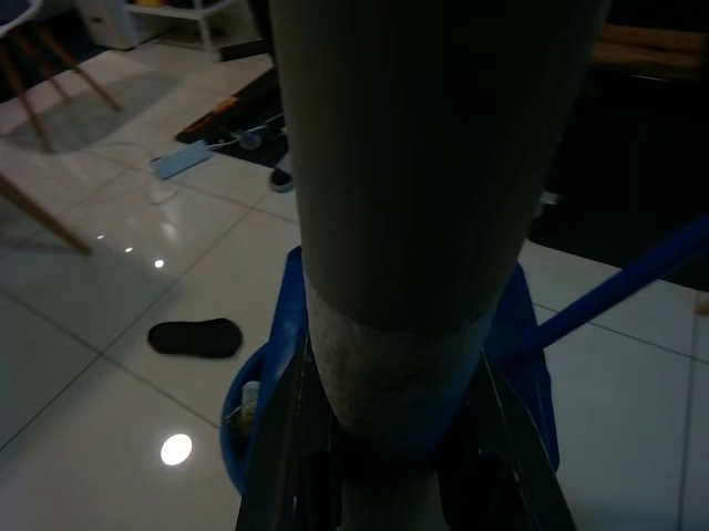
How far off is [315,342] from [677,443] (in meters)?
0.979

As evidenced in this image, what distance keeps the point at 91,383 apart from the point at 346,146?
3.605ft

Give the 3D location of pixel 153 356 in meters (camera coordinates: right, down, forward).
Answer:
(-0.447, 0.203, 0.988)

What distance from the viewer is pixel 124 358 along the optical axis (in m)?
0.992

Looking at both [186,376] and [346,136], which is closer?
[346,136]

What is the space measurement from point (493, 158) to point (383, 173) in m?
0.012

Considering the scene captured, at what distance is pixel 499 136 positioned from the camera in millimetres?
47

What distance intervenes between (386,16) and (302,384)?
0.168 feet

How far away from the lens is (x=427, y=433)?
0.066 metres

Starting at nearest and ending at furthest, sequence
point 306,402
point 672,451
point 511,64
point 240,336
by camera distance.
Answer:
1. point 511,64
2. point 306,402
3. point 672,451
4. point 240,336

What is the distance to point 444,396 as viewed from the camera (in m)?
0.061

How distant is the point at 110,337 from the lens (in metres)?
1.035

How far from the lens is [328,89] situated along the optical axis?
48 millimetres

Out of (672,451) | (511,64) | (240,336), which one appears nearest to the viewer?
(511,64)

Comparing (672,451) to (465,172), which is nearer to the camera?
(465,172)

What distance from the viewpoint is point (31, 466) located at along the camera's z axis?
2.786 feet

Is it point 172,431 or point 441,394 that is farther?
point 172,431

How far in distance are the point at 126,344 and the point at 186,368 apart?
174mm

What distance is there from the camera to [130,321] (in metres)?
1.064

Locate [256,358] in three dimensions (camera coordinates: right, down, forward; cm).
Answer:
(-14.3, 13.4, 64.1)

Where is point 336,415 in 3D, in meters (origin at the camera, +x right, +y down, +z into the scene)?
(-0.003, 0.022, 0.066)

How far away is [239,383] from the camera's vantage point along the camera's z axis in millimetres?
620
